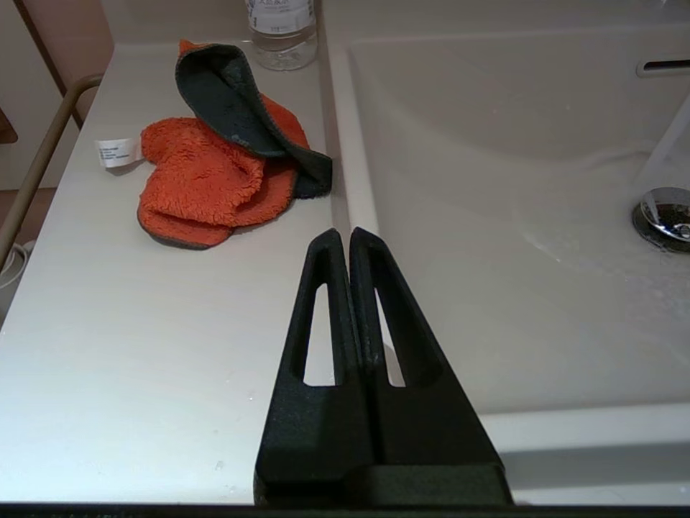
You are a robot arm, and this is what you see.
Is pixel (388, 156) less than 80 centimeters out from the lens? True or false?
true
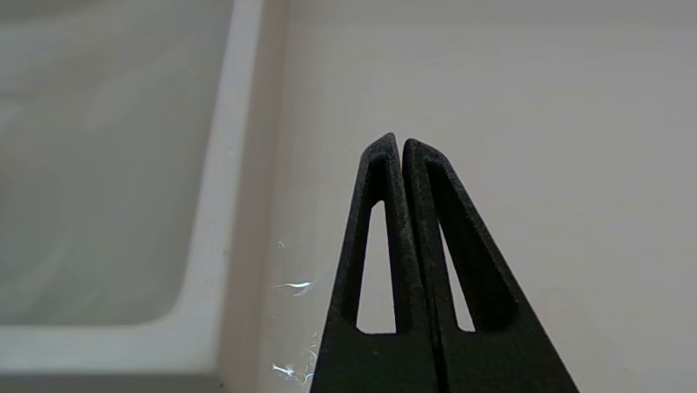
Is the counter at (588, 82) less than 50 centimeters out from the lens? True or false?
true
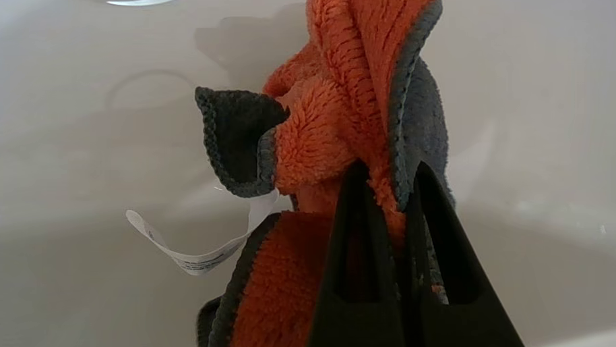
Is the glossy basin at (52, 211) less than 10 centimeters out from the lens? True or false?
false
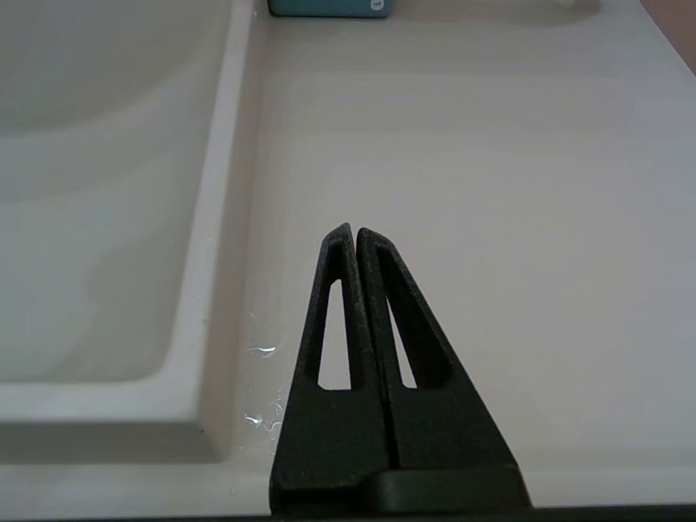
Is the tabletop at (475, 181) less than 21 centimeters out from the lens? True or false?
false
